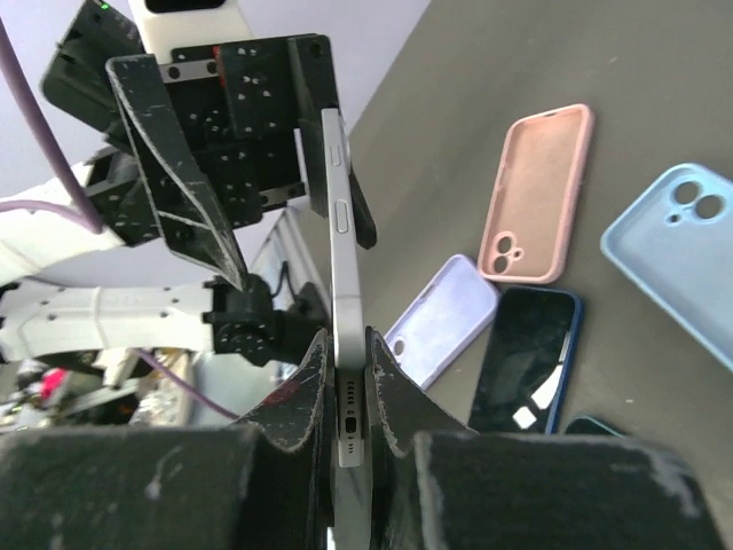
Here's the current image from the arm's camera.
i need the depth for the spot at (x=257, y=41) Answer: The distance between the lens and the spot at (x=257, y=41) is 24.0 centimeters.
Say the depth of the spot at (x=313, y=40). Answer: The photo places the spot at (x=313, y=40) at a depth of 24.3 centimeters.
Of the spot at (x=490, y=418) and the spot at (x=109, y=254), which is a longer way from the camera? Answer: Checking the spot at (x=490, y=418) against the spot at (x=109, y=254), the farther from the camera turns out to be the spot at (x=109, y=254).
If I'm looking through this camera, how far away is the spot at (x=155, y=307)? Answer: The spot at (x=155, y=307) sits 45.8 centimeters from the camera.
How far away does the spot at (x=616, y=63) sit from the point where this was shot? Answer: The spot at (x=616, y=63) is at a depth of 35.7 centimeters.
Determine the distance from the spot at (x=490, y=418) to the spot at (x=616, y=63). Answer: Straight-line distance, the spot at (x=490, y=418) to the spot at (x=616, y=63): 30.1 centimeters.
